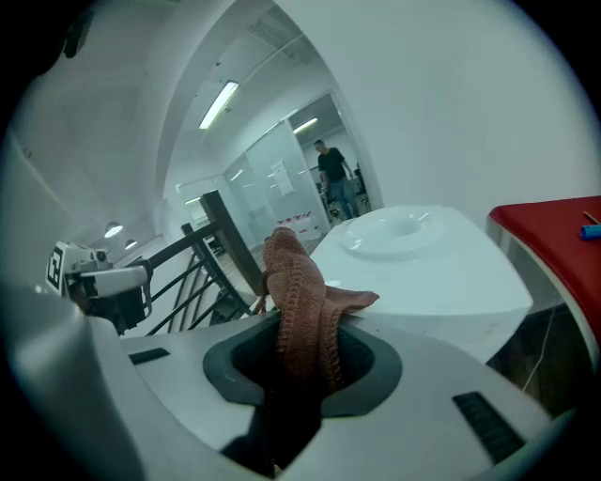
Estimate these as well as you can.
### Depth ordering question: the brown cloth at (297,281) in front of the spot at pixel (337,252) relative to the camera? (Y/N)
Y.

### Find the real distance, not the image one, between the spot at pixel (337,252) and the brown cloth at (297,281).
0.5 ft.

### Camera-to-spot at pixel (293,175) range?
8.7 ft.

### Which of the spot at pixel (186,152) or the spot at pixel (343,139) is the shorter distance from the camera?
The spot at pixel (186,152).

